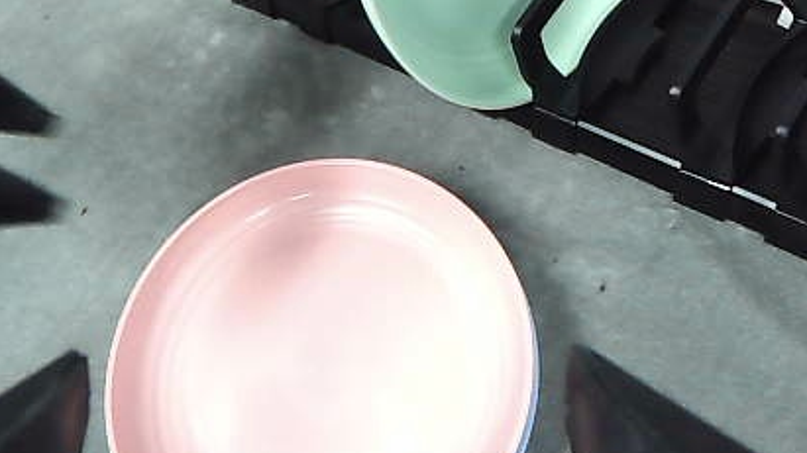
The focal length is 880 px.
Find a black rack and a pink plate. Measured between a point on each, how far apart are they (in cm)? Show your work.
Black rack: at (733, 140), depth ~ 39.1 cm
Pink plate: at (319, 402), depth ~ 41.2 cm
Difference in the image plane ~ 21.9 cm
Depth difference = 41.2 - 39.1 = 2.1 cm
Distance = sqrt(difference in the image plane**2 + depth difference**2) = sqrt(21.9**2 + 2.1**2) = 22.0 cm
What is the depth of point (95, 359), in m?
0.476
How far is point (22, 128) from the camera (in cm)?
39.3
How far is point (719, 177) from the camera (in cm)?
38.8
